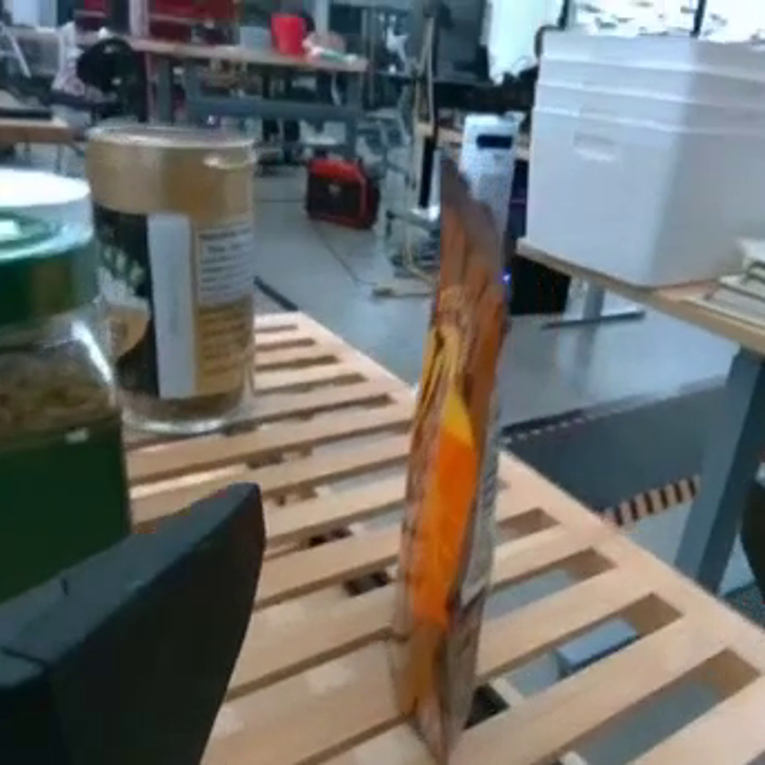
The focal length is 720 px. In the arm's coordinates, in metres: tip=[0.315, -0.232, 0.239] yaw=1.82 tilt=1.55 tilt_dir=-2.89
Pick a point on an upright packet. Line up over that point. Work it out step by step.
Upright packet: at (452, 448)
Spot straight below the gripper: below the picture
Offset right in the picture: about -0.008 m
Offset up in the picture: about 0.025 m
Picture right, in the arm's axes = (cos(yaw), sin(yaw)) = (cos(1.82), sin(1.82)) = (-0.247, 0.969)
Picture up, in the arm's axes = (-sin(yaw), cos(yaw)) = (-0.969, -0.247)
Move = offset right * picture right + offset up * picture up = -0.008 * (-0.247, 0.969) + 0.025 * (-0.969, -0.247) = (-0.022, -0.014) m
New position = tip + move = (0.315, -0.232) + (-0.022, -0.014) = (0.293, -0.246) m
Distance to move = sqrt((-0.022)^2 + (-0.014)^2) = 0.026 m
Already lined up (within 0.02 m)? 0.026 >= 0.02, so no
